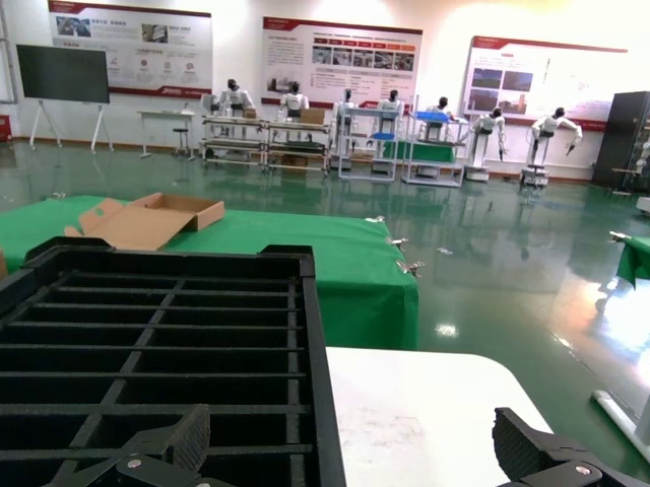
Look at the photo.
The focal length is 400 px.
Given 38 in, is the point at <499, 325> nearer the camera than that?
Nope.
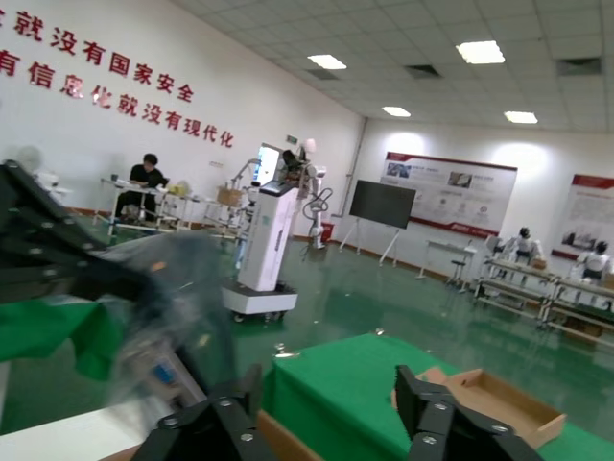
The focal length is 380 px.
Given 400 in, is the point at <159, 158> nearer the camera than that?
Yep.
